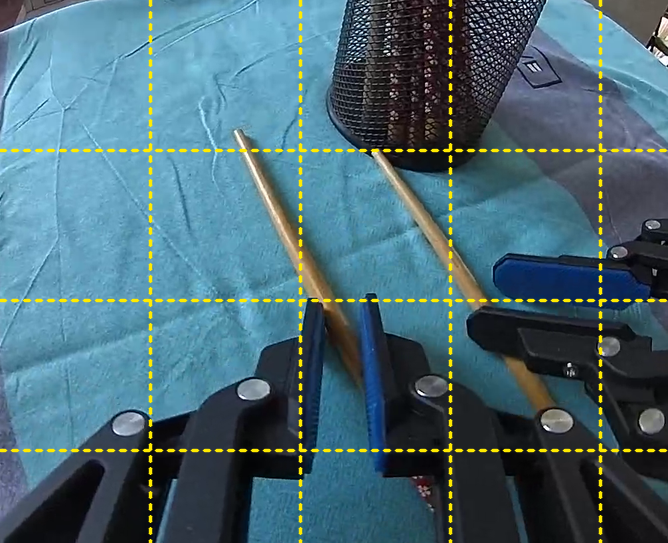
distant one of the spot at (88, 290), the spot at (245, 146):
The spot at (245, 146)
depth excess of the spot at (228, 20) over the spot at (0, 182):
77 millimeters
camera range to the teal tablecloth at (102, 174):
147 millimeters
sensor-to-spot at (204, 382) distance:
118 millimeters
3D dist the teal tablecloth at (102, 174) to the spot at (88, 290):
53 millimeters
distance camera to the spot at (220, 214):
148 millimeters
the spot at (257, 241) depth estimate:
145 millimeters
